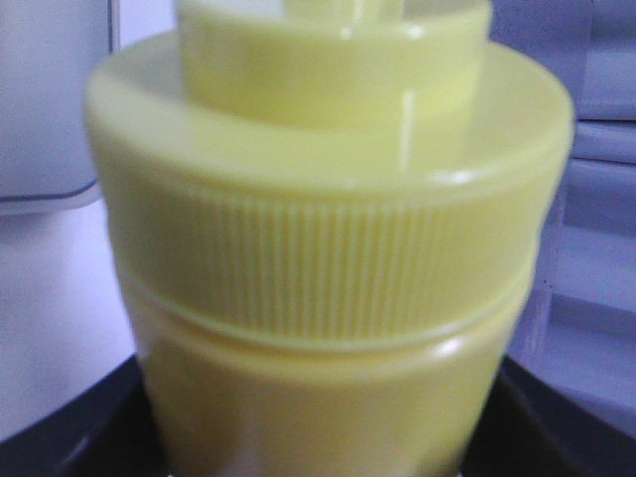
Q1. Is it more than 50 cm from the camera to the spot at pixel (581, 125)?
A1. Yes.

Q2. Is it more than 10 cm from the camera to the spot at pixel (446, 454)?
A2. No.

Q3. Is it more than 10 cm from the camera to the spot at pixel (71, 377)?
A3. Yes.

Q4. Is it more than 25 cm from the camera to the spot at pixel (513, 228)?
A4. No.

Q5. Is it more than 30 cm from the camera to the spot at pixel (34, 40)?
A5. No.

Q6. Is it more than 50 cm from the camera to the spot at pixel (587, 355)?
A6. Yes.

